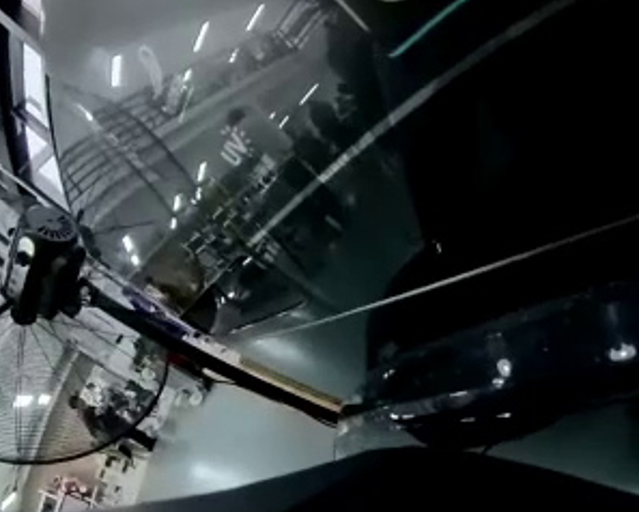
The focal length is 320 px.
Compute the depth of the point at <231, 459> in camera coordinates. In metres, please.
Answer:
Around 1.874m.
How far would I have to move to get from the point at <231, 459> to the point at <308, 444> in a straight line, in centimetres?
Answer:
Close to 88.5cm.
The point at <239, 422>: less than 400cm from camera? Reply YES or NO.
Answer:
YES
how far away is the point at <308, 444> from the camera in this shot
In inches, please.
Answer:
51.4in from the camera.
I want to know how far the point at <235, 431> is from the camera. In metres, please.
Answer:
About 2.024m.
